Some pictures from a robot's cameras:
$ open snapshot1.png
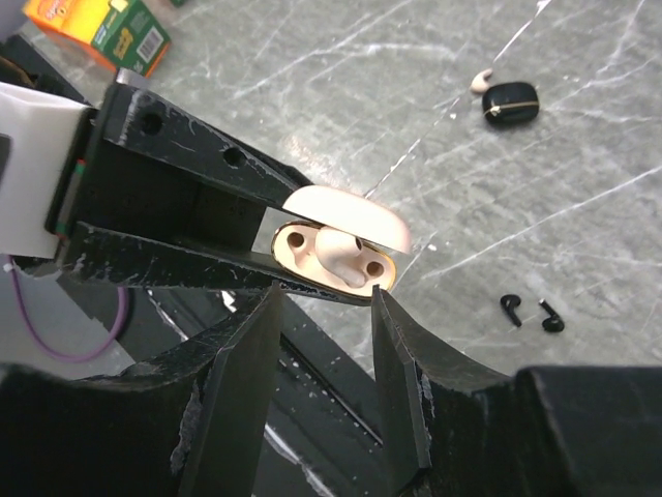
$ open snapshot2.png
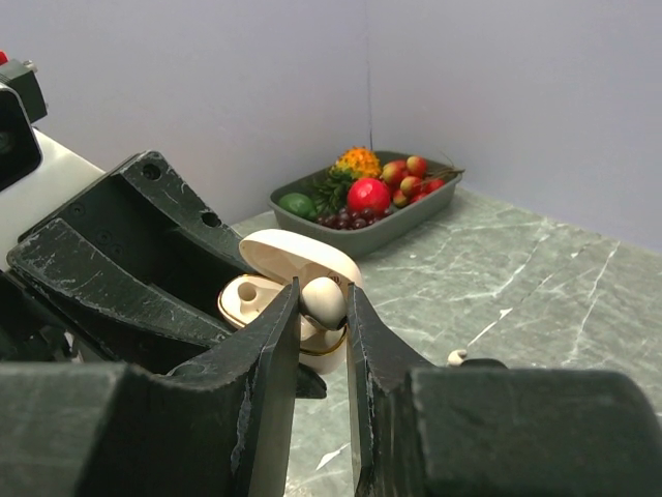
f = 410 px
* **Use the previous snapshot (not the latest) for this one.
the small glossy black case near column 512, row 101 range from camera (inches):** 15.6
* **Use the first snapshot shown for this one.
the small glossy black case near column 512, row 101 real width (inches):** 2.1
